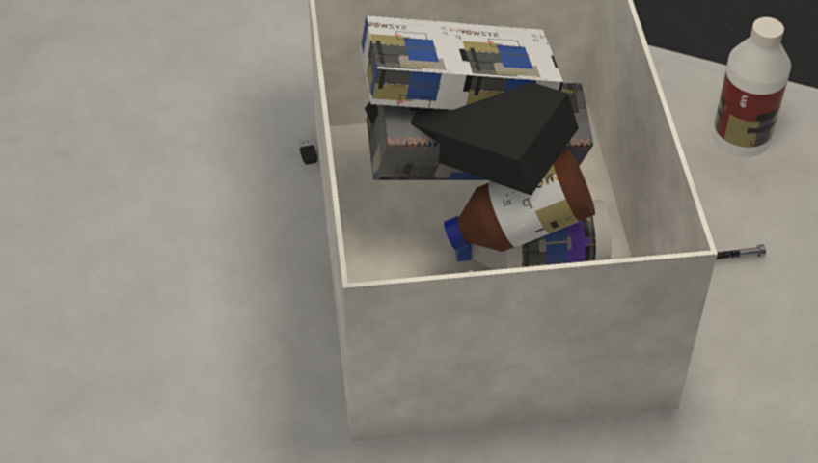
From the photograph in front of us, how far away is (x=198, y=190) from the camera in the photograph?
59.68 inches

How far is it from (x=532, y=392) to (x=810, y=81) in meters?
1.64

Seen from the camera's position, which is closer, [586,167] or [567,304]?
[567,304]

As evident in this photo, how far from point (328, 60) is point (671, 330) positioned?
0.47 meters

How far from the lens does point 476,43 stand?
4.464ft

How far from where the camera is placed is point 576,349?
1251mm

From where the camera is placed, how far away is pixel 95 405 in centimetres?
134.1

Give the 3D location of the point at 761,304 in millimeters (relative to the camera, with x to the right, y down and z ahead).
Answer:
(341, 70, 1421)

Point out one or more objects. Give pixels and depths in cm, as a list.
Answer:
- bolt [743, 252]: 145.1 cm
- plug [308, 151]: 154.2 cm

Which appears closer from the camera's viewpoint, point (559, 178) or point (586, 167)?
point (559, 178)

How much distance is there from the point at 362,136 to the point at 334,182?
0.34 m

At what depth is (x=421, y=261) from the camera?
1.45 m

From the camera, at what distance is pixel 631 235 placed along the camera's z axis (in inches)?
57.00

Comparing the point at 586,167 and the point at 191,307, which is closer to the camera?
the point at 191,307

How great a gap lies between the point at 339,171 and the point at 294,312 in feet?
0.61

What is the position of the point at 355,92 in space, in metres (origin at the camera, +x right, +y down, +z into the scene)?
(-0.056, -0.146, 1.539)

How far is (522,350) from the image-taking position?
1.24 m

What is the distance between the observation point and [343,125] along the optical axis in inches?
61.96
